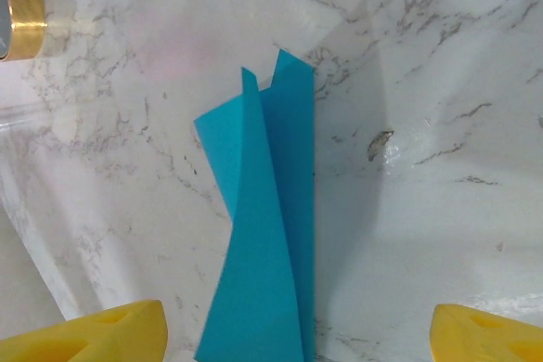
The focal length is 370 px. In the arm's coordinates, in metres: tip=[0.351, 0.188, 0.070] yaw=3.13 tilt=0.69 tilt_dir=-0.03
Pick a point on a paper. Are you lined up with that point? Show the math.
Paper: at (256, 137)
Where the gripper would land if lowered straight down: (400, 228)
Error right in the picture ≈ -0.054 m
Error up in the picture ≈ 0.028 m
Picture right, in the arm's axes = (cos(yaw), sin(yaw)) = (cos(3.13), sin(3.13)) = (-1.000, 0.012)
Picture up, in the arm's axes = (-sin(yaw), cos(yaw)) = (-0.012, -1.000)
Move = error right * picture right + error up * picture up = -0.054 * (-1.000, 0.012) + 0.028 * (-0.012, -1.000) = (0.054, -0.029) m
Target = tip + move = (0.351, 0.188) + (0.054, -0.029) = (0.405, 0.159) m
Distance to move = sqrt(0.054^2 + (-0.029)^2) = 0.061 m
Lined up (within 0.02 m)? 0.061 >= 0.02, so no
